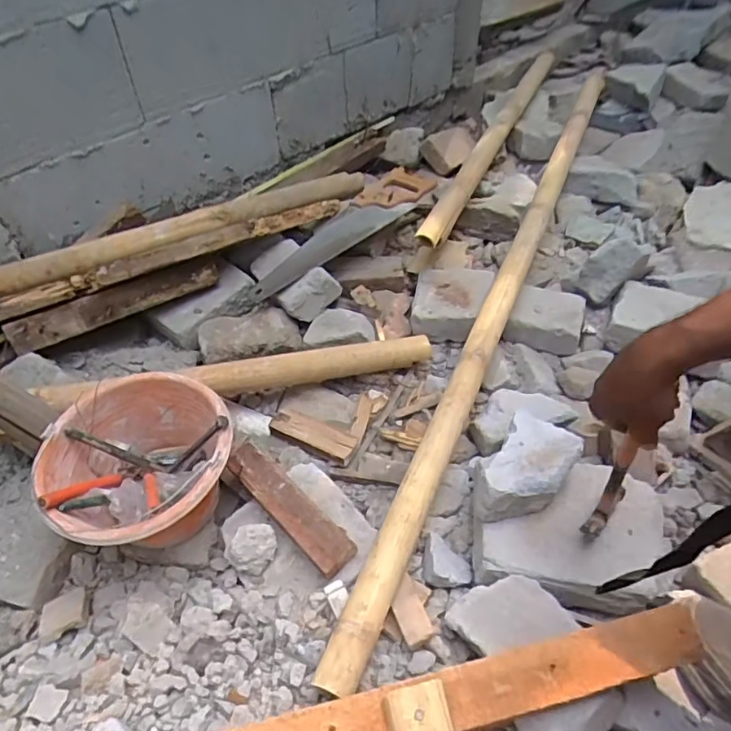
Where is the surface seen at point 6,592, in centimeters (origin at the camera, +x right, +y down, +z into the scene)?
(-50.3, 31.7, 78.5)

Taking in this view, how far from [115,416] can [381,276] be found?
60.1cm

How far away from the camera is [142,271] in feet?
3.415

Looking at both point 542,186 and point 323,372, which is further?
point 542,186

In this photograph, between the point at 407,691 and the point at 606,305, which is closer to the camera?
the point at 407,691

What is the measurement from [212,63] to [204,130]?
0.441 ft

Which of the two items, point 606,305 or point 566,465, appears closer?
point 566,465

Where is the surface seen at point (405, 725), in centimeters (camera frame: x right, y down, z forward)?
(3.8, 33.6, 52.3)

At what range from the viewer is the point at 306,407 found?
1.008 metres

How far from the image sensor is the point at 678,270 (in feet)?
3.729

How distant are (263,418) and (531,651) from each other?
590 millimetres

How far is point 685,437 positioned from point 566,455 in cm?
34.4

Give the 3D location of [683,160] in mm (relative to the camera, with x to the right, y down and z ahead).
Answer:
(810, -522, 1429)

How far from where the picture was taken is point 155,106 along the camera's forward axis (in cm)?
110.4

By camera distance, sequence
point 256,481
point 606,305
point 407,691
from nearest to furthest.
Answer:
point 407,691
point 256,481
point 606,305

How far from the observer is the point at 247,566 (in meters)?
0.773

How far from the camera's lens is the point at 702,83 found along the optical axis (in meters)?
1.681

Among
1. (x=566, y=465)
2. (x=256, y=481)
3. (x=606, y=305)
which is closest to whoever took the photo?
(x=566, y=465)

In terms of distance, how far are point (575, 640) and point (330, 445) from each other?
475 mm

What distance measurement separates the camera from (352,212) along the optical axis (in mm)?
1214

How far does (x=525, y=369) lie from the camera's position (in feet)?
3.537

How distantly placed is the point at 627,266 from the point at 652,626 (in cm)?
69.0

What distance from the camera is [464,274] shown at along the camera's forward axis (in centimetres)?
112.9
